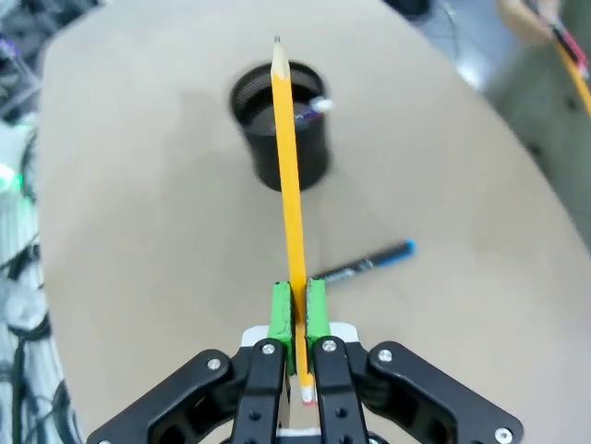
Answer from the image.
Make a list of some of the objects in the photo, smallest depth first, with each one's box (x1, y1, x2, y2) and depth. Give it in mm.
- black mesh pen holder: [230, 61, 329, 191]; 288 mm
- black marker: [312, 240, 416, 285]; 293 mm

